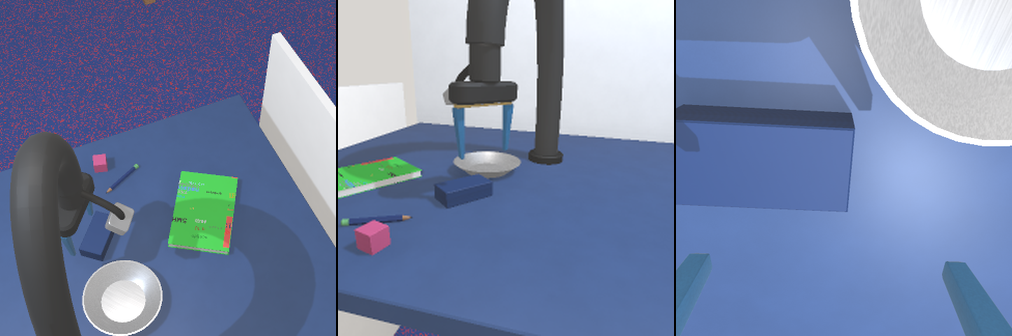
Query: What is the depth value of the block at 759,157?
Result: about 14.2 centimetres
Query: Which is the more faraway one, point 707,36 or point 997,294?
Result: point 997,294
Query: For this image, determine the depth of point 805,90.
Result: about 15.7 centimetres
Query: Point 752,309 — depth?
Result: about 23.2 centimetres
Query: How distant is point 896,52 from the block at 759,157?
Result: about 8.2 centimetres
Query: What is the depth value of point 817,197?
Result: about 15.3 centimetres
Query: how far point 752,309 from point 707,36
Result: about 20.1 centimetres
